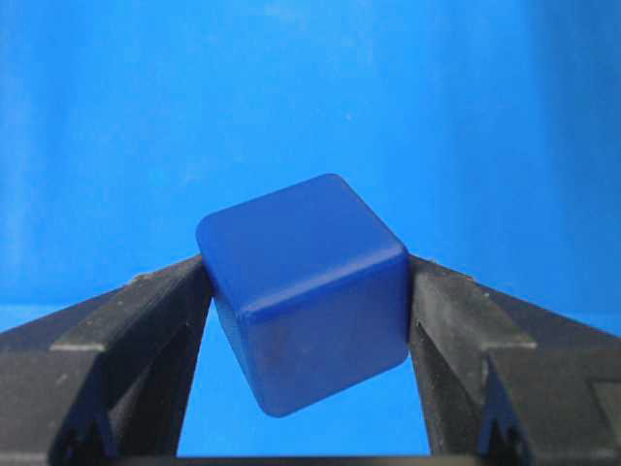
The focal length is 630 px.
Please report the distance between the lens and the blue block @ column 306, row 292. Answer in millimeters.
Approximately 126mm.
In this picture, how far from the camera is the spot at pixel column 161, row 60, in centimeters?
Close to 42.1cm.
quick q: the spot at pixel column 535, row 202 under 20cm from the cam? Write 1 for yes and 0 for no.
0
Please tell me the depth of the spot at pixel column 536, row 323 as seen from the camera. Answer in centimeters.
Its depth is about 9.6cm.
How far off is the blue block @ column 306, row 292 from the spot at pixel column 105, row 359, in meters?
Roughly 0.045m.
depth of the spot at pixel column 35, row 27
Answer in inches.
About 16.1in.
